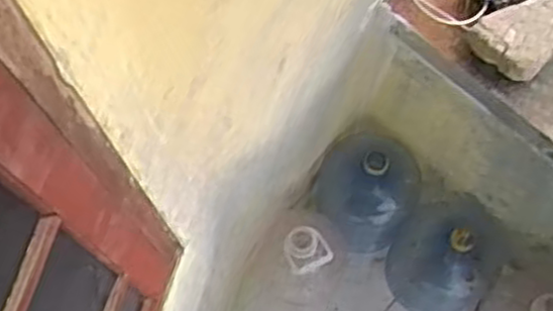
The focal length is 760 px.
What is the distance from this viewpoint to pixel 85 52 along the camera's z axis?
706mm

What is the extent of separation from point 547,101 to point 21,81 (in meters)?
0.987

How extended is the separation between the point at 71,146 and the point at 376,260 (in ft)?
4.801

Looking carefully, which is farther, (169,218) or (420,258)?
(420,258)

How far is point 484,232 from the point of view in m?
1.843

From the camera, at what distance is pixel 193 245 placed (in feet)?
4.641

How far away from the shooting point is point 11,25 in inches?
22.77

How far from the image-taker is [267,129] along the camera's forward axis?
1.410 m

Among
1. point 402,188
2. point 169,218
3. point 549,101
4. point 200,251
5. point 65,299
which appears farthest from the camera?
point 402,188

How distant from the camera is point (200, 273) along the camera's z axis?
1.566 metres

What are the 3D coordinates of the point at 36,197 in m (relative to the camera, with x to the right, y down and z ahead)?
(-0.217, 0.038, 0.696)

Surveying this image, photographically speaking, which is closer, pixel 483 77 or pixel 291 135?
pixel 483 77

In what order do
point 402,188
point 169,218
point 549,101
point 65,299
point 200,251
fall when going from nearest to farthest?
point 65,299, point 169,218, point 549,101, point 200,251, point 402,188

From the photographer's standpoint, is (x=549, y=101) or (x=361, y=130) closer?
(x=549, y=101)

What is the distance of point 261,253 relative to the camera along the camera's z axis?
2029 millimetres

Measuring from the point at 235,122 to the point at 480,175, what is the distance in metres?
0.800

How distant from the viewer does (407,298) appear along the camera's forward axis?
2.058 m

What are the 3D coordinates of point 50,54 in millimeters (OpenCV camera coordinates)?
(-190, -86, 648)

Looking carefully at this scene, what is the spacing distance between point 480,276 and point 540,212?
0.831 feet

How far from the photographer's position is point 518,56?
129.8cm

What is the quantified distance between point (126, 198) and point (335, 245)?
47.74 inches

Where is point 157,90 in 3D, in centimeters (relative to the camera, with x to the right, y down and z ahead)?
(-14.4, -7.9, 93.2)

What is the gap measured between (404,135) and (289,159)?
1.224 ft
